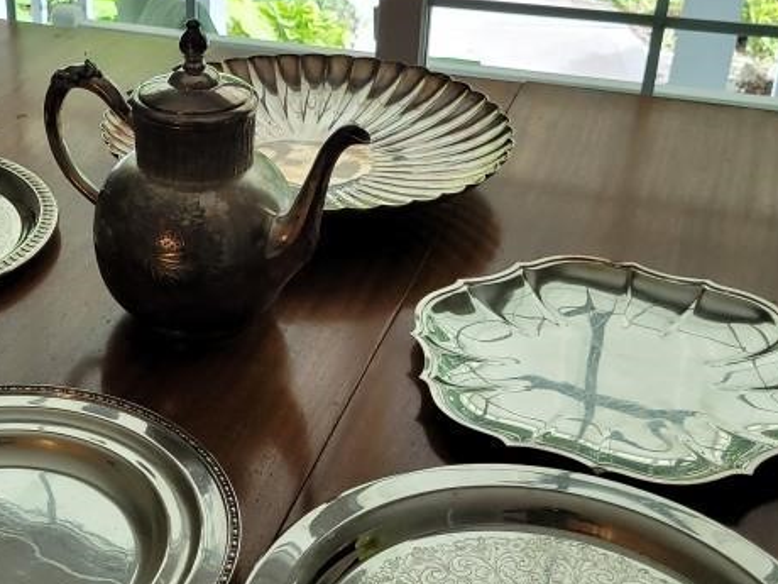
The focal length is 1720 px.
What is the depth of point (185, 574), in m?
1.063
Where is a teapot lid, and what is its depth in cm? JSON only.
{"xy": [195, 87], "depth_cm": 122.7}
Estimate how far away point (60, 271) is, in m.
1.420
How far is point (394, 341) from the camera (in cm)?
131.1
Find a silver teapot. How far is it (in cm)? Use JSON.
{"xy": [195, 198], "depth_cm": 123.2}
